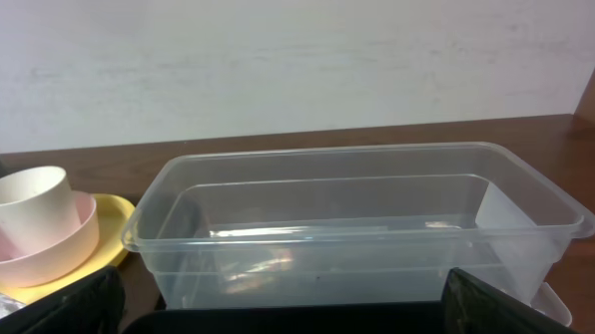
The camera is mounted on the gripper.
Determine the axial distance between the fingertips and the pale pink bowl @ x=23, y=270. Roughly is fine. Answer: Estimated 0.16 m.
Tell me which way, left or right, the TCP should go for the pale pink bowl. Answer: Left, I think.
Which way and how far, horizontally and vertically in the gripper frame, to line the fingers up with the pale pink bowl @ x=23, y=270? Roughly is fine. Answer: The gripper should go 0.23 m left and 0.13 m down.
